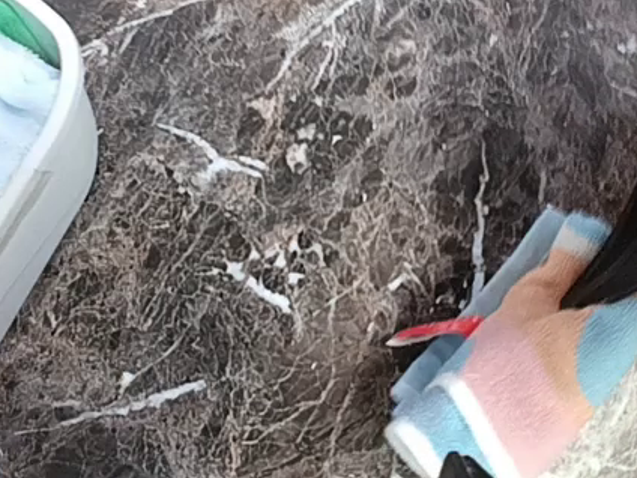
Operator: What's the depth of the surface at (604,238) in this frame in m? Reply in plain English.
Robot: Close to 0.195 metres.
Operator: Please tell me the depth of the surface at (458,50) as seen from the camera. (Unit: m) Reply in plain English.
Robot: Looks like 0.277 metres.
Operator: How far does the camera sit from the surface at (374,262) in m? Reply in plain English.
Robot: That's 0.247 metres.
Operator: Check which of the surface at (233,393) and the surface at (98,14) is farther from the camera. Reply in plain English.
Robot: Farther: the surface at (98,14)
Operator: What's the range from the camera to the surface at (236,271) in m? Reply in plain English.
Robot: 0.251 metres.
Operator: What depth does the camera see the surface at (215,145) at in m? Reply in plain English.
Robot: The depth is 0.271 metres.
